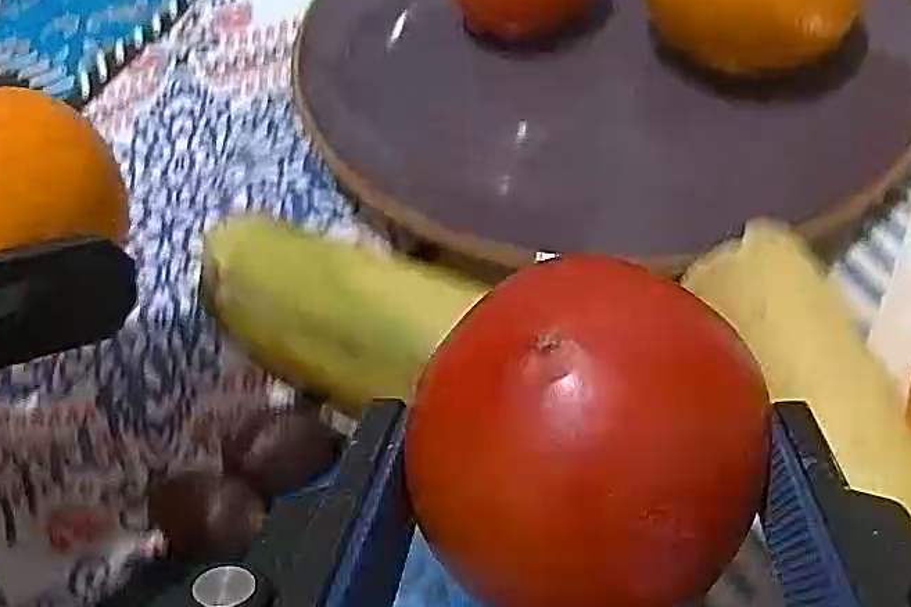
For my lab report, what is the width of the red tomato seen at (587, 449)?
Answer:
4.5 centimeters
